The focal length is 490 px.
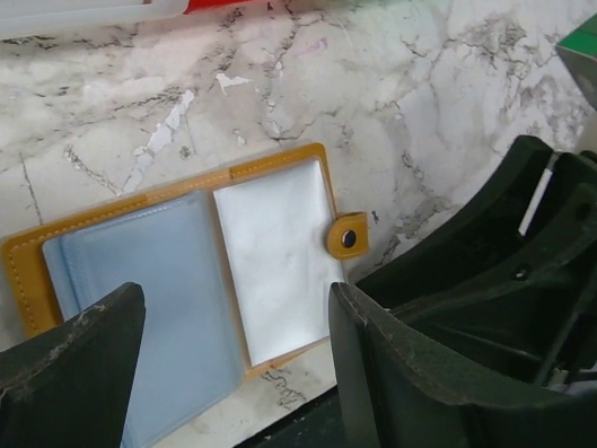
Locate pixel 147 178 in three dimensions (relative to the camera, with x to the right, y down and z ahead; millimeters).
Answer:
(-62, -18, 196)

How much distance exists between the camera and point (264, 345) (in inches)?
9.40

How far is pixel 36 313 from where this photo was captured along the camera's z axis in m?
0.16

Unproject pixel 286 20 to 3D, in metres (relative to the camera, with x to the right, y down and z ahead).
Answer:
(-0.007, -0.100, 0.242)

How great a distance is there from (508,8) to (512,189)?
0.756ft

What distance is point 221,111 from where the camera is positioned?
219mm

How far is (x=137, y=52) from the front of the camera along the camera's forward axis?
0.619ft

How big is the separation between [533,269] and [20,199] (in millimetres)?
200

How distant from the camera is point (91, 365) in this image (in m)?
0.10

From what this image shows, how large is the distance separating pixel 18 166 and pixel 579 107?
555 mm

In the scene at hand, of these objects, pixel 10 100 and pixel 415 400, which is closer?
pixel 415 400

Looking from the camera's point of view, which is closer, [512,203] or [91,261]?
[91,261]

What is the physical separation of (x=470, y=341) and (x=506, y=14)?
294mm

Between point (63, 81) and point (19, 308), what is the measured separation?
3.22 inches

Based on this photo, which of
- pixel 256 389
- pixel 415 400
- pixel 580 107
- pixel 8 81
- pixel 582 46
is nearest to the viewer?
pixel 415 400

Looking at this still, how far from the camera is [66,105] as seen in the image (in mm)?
171

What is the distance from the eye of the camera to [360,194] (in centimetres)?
29.3

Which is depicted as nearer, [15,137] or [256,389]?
[15,137]

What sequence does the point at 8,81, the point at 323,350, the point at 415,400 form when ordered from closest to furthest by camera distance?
1. the point at 415,400
2. the point at 8,81
3. the point at 323,350

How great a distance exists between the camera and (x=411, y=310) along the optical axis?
23.2 cm

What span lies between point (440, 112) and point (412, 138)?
1.56 inches

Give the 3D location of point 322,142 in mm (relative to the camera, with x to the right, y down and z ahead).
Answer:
(12, -44, 266)

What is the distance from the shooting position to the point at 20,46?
0.521 ft
